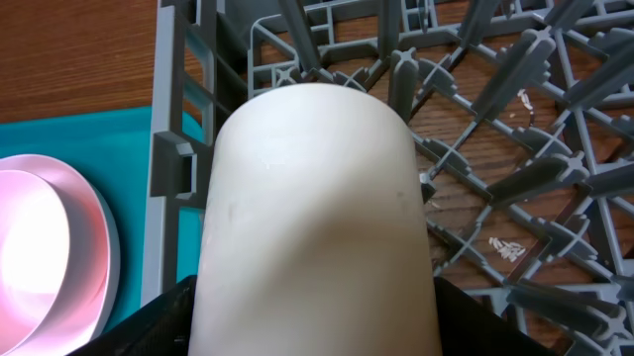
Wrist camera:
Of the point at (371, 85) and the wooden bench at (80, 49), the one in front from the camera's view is the point at (371, 85).
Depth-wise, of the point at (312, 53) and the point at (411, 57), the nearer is the point at (411, 57).
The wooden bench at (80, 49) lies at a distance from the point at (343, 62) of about 25.5 centimetres.
